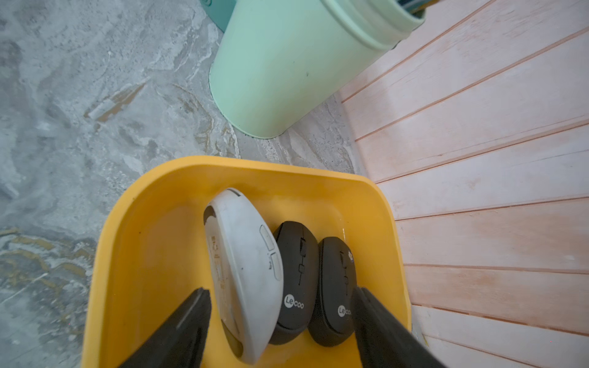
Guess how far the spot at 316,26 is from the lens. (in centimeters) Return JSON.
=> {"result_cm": 11.5}
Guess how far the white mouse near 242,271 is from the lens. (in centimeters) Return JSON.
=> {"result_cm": 12.5}
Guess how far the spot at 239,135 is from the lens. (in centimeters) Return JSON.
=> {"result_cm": 21.5}
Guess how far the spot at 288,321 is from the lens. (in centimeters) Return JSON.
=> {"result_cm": 16.4}
